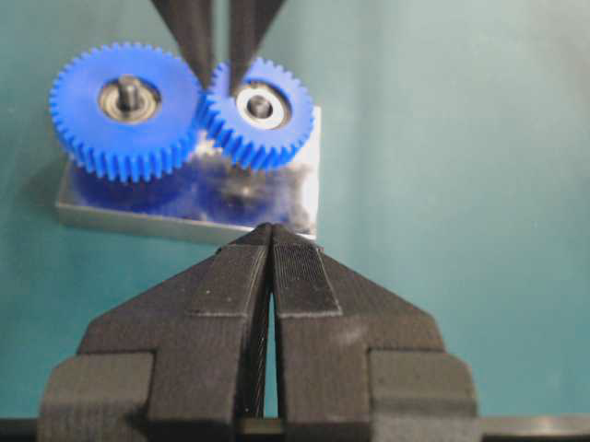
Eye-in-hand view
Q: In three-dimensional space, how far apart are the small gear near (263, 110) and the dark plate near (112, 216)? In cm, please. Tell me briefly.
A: Somewhere around 10.3 cm.
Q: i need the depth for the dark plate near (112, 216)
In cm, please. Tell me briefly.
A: 32.3 cm or so.
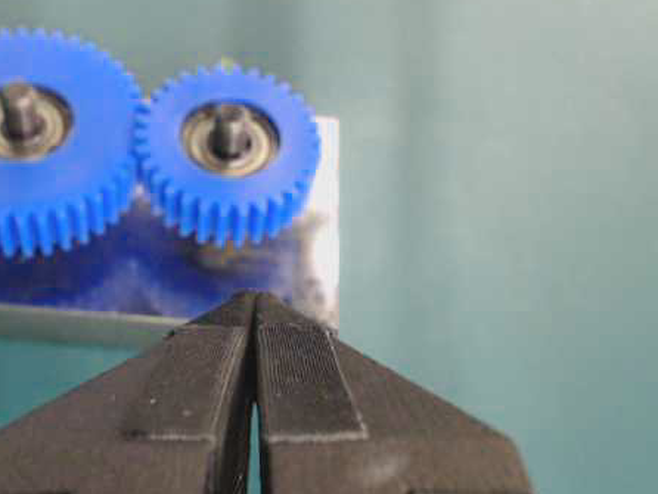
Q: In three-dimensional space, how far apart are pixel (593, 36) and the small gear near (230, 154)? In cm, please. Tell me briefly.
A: Somewhere around 23.3 cm.
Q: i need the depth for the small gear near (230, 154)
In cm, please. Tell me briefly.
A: 29.9 cm or so.
